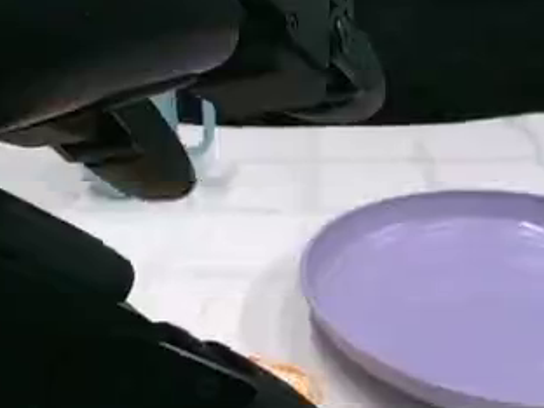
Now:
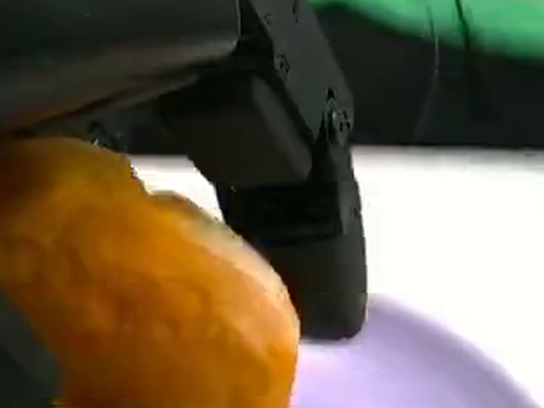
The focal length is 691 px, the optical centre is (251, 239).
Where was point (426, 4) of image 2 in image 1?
out of view
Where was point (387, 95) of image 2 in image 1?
out of view
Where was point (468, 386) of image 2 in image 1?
out of view
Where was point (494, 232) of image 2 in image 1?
out of view
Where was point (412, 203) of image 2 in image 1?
out of view
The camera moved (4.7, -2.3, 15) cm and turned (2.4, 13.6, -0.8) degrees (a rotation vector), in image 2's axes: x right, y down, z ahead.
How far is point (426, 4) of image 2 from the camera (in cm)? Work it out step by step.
In image 1: out of view, so can't triangulate
Depth: about 76.7 cm
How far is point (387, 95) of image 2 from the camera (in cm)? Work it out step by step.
In image 1: out of view, so can't triangulate
Depth: about 77.3 cm
